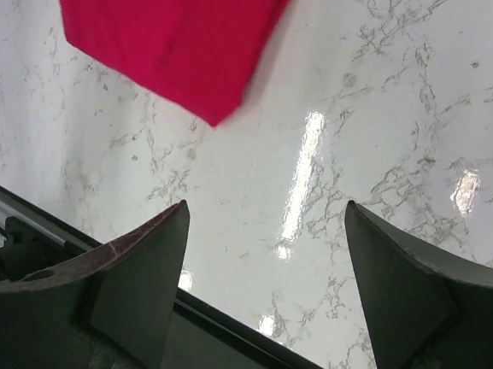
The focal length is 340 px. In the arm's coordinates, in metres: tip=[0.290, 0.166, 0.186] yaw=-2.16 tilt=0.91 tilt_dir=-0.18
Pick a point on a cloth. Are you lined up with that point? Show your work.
Cloth: pixel (181, 25)
Where the gripper would land, going straight down: (353, 177)
Error right in the picture ≈ -0.172 m
Error up in the picture ≈ 0.155 m
Picture right, in the arm's axes = (cos(yaw), sin(yaw)) = (cos(-2.16), sin(-2.16)) = (-0.556, -0.831)
Picture up, in the arm's axes = (-sin(yaw), cos(yaw)) = (0.831, -0.556)
Move = error right · picture right + error up · picture up = -0.172 · (-0.556, -0.831) + 0.155 · (0.831, -0.556) = (0.224, 0.057) m
New position = tip + move = (0.290, 0.166) + (0.224, 0.057) = (0.514, 0.223) m
Length of the move = √(0.224² + 0.057²) = 0.231 m
Lined up (within 0.02 m)? 0.231 ≥ 0.02, so no
